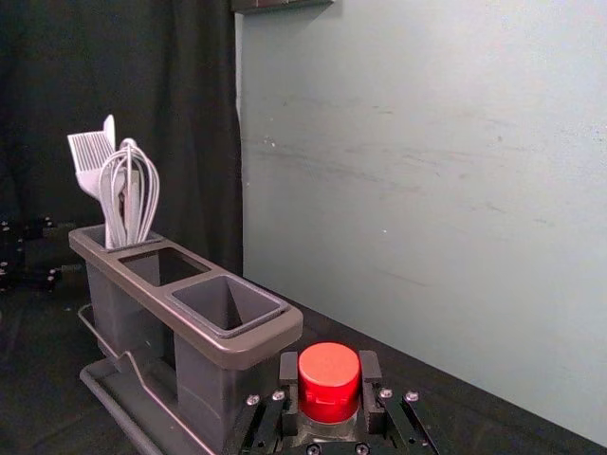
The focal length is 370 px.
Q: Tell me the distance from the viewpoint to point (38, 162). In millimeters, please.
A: About 753 millimeters
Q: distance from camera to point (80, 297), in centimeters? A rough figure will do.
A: About 52 centimeters
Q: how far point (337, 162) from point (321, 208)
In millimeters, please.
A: About 115 millimeters
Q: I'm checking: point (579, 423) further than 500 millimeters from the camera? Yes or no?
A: Yes
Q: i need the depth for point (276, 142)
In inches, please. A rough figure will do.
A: About 36 inches
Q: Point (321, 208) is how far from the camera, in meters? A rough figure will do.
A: About 0.87 meters
